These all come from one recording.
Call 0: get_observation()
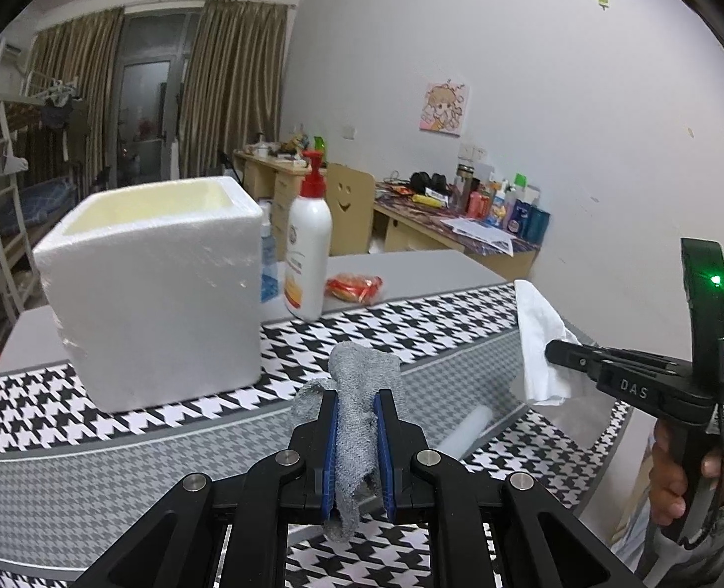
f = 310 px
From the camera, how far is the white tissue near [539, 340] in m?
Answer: About 0.219m from the camera.
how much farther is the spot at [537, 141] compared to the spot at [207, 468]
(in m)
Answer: 0.864m more distance.
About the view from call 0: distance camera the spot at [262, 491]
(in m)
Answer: Estimated at 0.060m.
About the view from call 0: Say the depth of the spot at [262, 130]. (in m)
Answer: It's roughly 3.176m from the lens.
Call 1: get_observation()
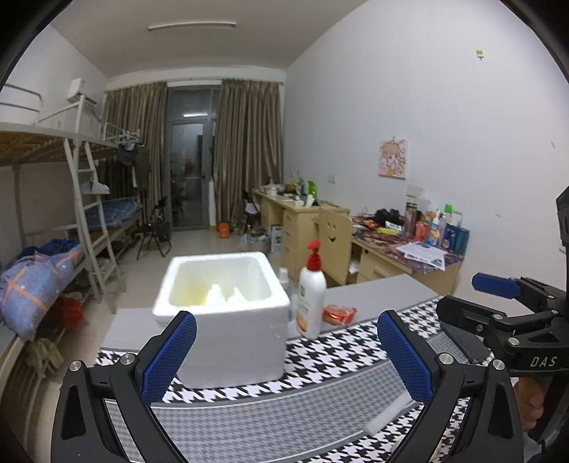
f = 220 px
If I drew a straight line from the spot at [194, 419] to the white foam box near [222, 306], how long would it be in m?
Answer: Just about 0.189m.
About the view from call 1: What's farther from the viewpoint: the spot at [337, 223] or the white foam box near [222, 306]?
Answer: The farther one is the spot at [337, 223].
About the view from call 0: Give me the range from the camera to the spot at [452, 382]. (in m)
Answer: Depth: 0.317m.
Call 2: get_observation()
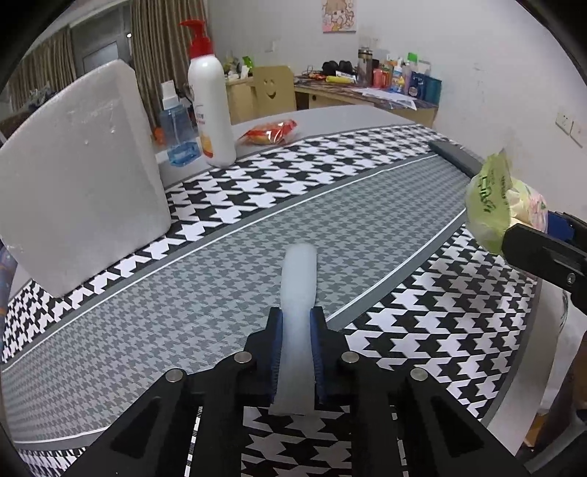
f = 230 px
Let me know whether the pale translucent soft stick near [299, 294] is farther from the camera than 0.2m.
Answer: no
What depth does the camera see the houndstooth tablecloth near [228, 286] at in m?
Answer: About 0.150m.
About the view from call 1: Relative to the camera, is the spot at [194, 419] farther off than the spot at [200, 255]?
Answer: no
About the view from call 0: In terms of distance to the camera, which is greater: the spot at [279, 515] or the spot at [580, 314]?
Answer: I'd go with the spot at [580, 314].
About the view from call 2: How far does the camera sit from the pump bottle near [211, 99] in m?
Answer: I'd estimate 0.191m.
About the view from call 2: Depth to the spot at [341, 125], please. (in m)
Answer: 0.366m from the camera.
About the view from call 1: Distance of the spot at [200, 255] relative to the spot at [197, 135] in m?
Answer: Around 2.172m.
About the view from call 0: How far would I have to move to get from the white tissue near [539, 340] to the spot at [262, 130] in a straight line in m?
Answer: I'd say 3.825m.
